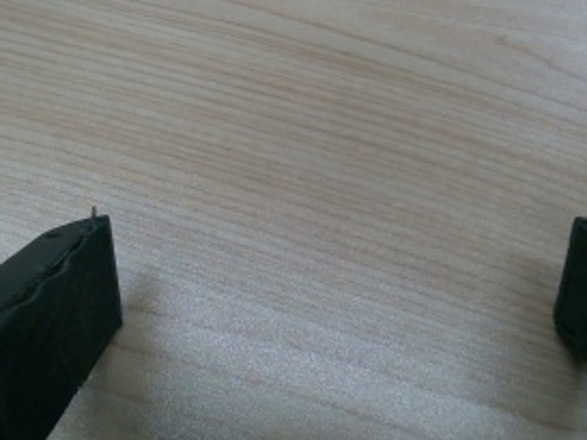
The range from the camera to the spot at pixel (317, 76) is 12 centimeters.
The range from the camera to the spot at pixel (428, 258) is 10 centimeters.
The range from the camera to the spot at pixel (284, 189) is 11 centimeters.
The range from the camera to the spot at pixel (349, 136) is 12 centimeters.
